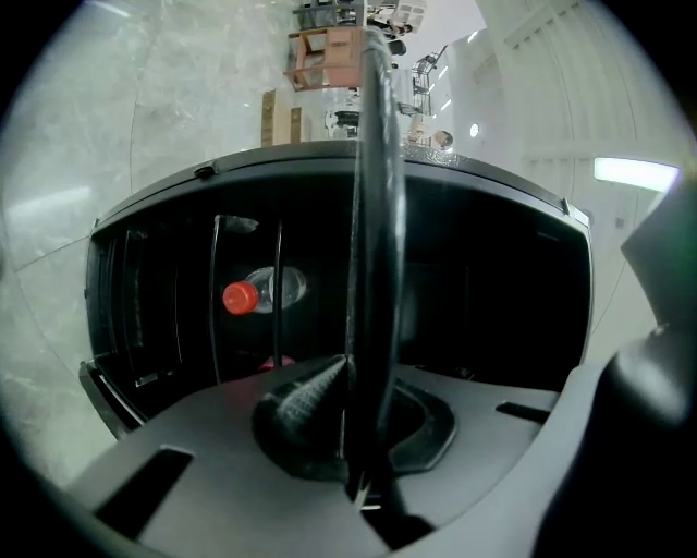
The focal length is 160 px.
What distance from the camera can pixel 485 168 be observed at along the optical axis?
12.2 centimetres

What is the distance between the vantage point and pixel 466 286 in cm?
41.0

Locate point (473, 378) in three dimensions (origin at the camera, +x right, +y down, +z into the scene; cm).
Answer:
(26.5, 21.9, 26.9)

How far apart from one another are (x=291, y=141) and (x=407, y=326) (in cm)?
173.4

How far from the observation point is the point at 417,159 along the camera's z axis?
124mm

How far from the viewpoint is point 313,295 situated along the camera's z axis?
0.39 m

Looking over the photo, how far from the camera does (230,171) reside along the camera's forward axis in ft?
0.39

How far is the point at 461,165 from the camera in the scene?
0.12 meters

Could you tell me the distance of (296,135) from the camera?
1215mm

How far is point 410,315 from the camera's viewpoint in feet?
1.38

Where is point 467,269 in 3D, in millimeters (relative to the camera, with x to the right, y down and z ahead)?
(340, -18, 413)
